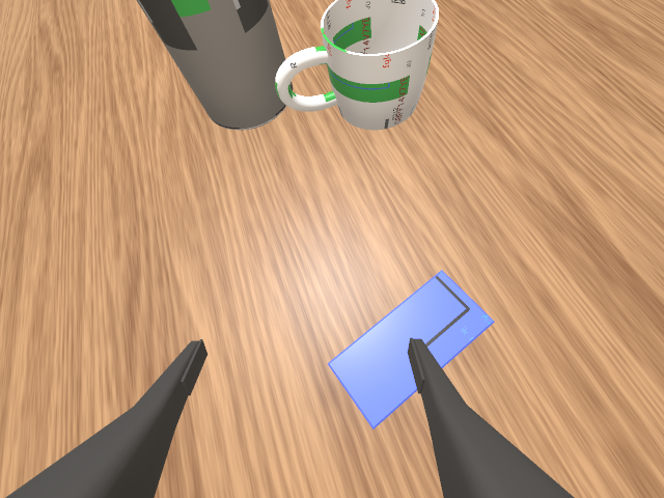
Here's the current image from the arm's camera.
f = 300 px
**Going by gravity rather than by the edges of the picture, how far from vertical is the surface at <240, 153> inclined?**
90 deg

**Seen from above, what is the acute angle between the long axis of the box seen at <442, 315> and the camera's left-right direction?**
37 deg

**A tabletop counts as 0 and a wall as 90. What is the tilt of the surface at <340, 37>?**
88 deg

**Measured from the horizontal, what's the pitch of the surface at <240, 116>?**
90 deg

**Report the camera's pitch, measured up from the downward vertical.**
25 deg

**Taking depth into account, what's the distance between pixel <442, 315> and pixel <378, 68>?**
141 mm

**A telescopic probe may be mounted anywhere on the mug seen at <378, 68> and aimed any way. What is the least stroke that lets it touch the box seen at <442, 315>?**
116 mm

